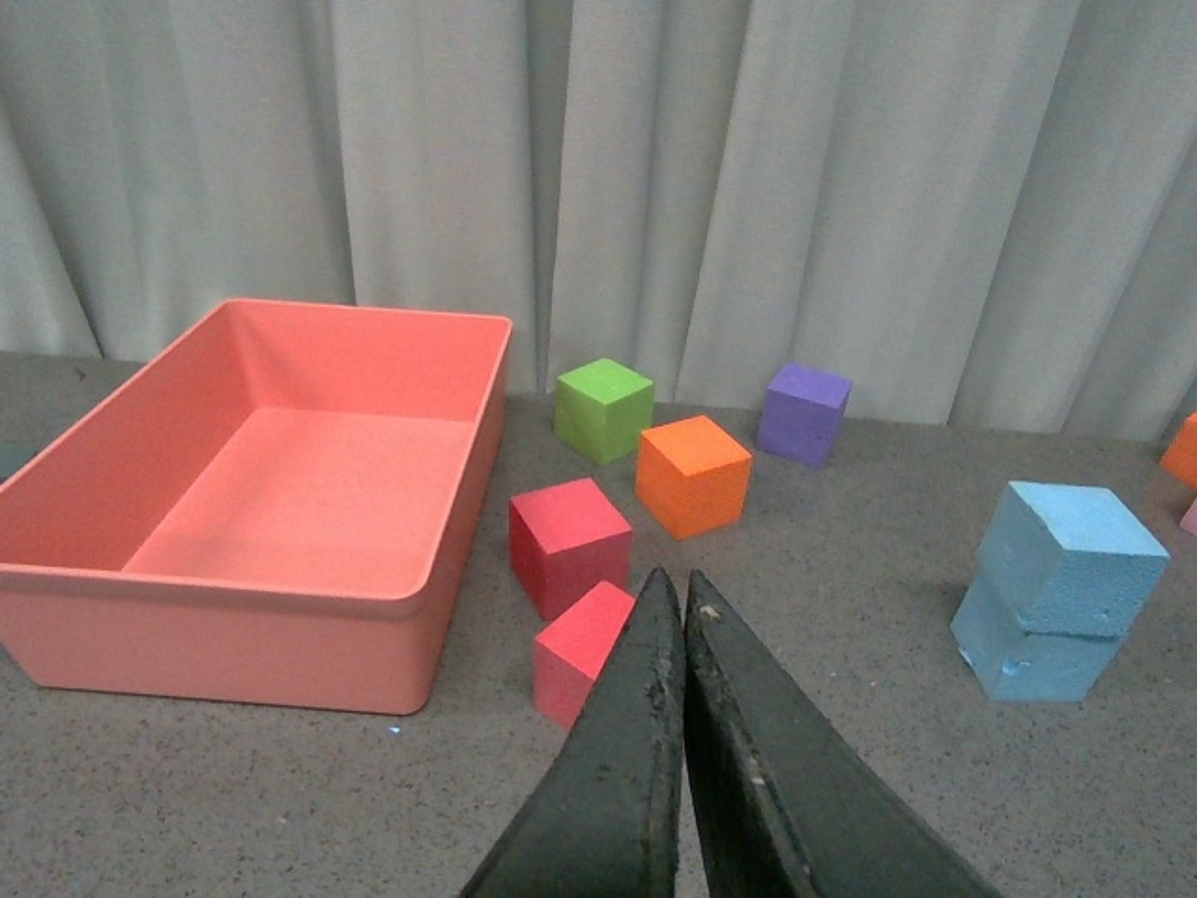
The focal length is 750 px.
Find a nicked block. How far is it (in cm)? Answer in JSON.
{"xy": [605, 401], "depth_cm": 59.9}
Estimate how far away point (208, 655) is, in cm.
37.7
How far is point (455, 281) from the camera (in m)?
0.668
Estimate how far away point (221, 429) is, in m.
0.607
